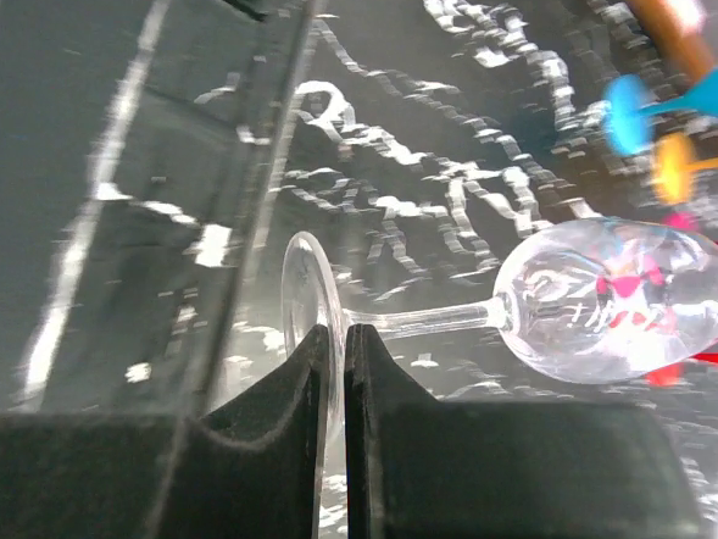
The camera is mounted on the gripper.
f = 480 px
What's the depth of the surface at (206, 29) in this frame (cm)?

24.1

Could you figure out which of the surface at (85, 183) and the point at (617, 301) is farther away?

surface at (85, 183)

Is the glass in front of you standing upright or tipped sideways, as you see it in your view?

It appears sideways in the view, with its base by the gripper and its bowl to the right.

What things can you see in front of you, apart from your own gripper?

A clear wine glass, blurry blue, yellow, pink and red items, and a dark veined surface

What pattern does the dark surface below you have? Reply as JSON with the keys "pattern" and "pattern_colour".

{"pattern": "marble-like veins", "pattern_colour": "white"}

